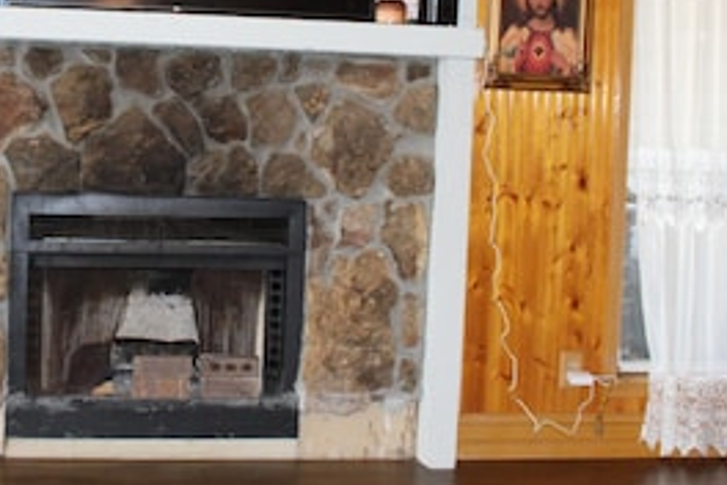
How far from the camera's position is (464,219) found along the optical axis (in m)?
3.80

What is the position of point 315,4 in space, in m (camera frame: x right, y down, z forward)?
(-0.16, -0.79, 3.51)

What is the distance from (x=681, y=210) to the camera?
407cm

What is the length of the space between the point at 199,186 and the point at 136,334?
2.03 ft

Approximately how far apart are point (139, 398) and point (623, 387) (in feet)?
5.73

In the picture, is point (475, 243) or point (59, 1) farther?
point (475, 243)

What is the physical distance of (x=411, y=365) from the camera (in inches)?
153

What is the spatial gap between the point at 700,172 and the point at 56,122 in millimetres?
2297

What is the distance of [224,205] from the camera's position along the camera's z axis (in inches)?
143

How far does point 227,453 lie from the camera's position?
12.3 feet

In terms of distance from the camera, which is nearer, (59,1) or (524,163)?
(59,1)

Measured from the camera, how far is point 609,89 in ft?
13.1

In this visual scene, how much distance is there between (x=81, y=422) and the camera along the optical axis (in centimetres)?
361

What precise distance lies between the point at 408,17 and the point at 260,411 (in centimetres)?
145

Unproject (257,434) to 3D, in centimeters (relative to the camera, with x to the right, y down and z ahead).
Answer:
(-38, 66, 377)

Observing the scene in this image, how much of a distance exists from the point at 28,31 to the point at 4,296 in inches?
36.4

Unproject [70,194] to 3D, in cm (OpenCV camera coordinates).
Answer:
(-98, -16, 348)

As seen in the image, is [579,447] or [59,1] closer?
[59,1]

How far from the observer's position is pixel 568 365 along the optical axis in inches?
160

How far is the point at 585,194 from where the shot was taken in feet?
13.2

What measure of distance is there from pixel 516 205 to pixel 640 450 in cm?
101
